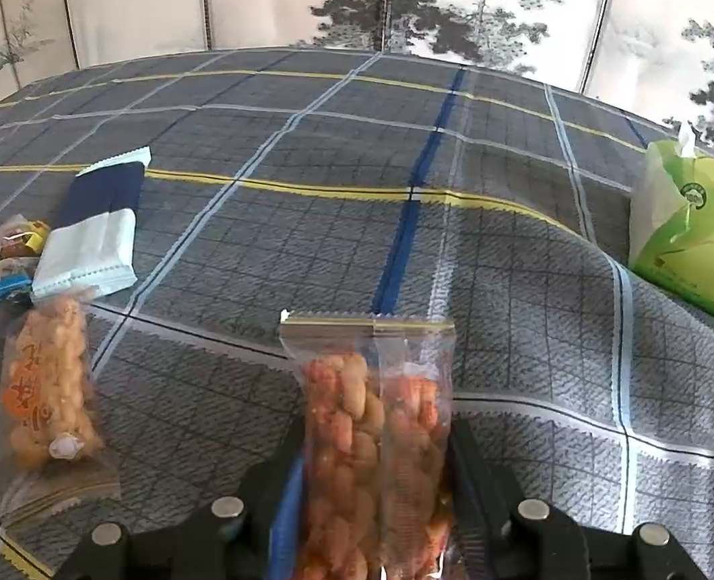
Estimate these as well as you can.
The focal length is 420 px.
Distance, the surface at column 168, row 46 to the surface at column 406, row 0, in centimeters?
68.3

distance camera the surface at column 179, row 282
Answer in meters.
0.174

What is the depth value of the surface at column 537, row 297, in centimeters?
16.5

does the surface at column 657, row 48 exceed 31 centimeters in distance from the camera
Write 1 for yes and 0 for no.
1

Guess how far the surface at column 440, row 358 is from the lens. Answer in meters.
0.126

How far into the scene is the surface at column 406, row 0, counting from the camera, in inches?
29.7

